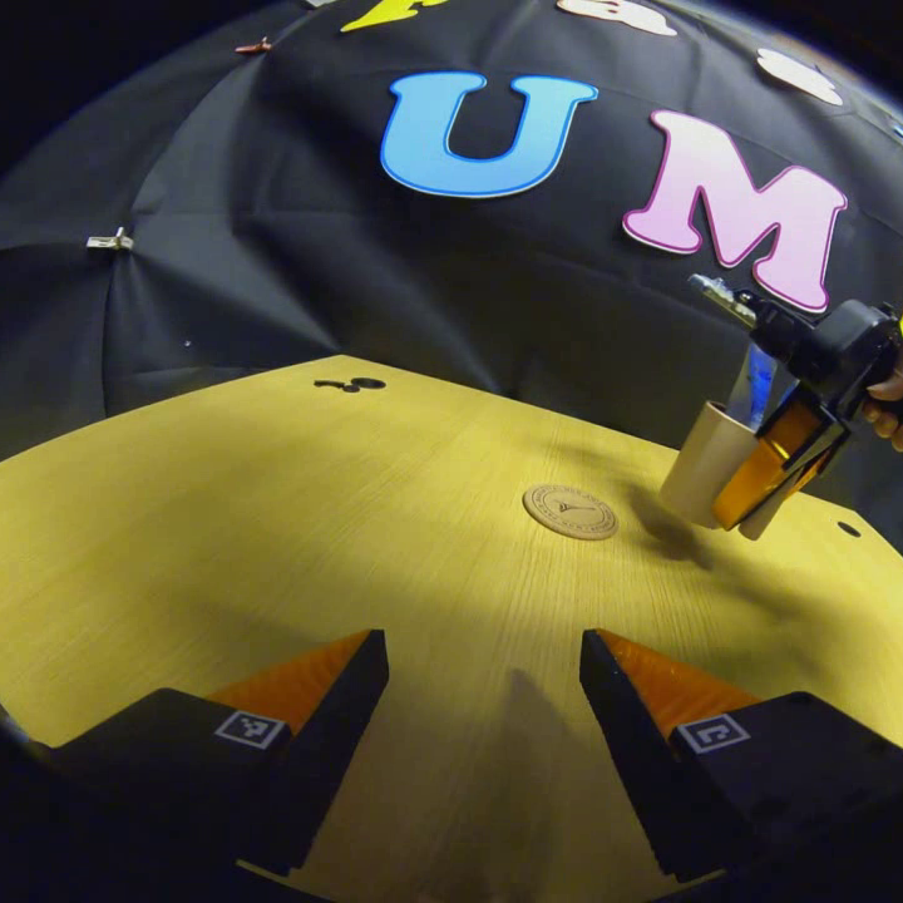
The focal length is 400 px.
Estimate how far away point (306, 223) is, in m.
0.51
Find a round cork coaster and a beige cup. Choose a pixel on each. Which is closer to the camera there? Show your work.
Round cork coaster: at (572, 511), depth ≈ 35.0 cm
Beige cup: at (701, 447), depth ≈ 28.8 cm
Comparison: 28.8 < 35.0
Answer: beige cup
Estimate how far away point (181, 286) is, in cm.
47.3
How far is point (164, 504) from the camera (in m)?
0.20
